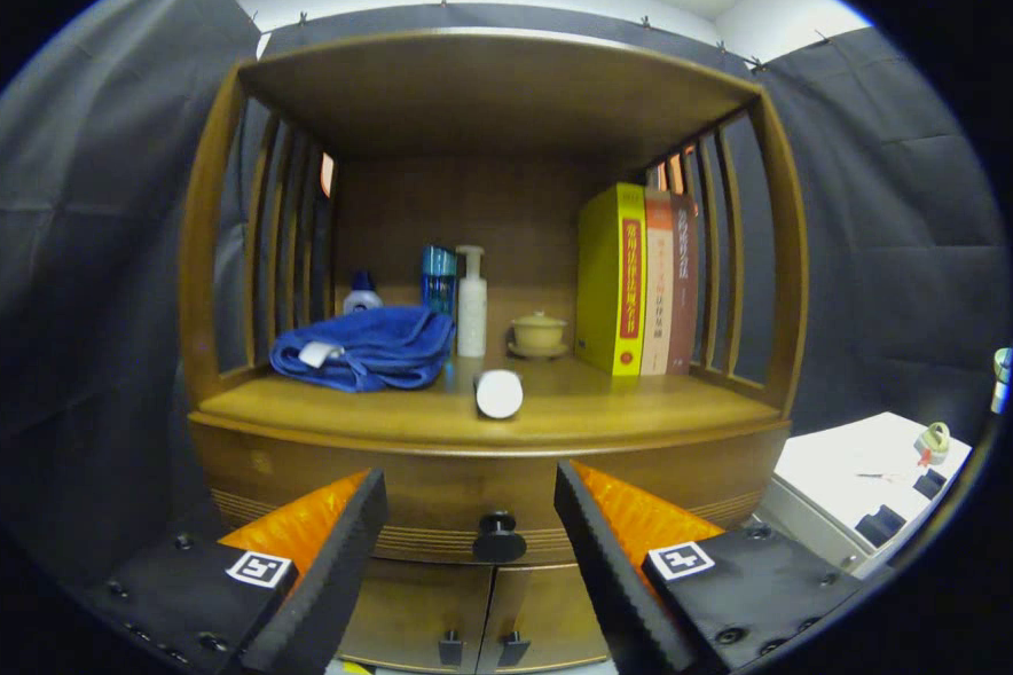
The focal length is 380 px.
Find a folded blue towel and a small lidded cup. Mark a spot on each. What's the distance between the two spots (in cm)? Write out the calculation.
Folded blue towel: pixel (366, 347), depth ≈ 37.8 cm
Small lidded cup: pixel (538, 334), depth ≈ 53.9 cm
Offset across the image ≈ 20.7 cm
Depth offset = 53.9 - 37.8 = 16.1 cm
Distance = √(offset across the image² + depth offset²) = √(20.7² + 16.1²) = 26.2 cm
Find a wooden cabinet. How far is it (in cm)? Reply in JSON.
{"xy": [207, 276], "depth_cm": 28.1}
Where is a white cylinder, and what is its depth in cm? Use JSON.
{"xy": [499, 393], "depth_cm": 29.2}
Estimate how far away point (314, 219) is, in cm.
51.1
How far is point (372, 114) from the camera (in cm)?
40.3
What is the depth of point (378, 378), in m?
0.366
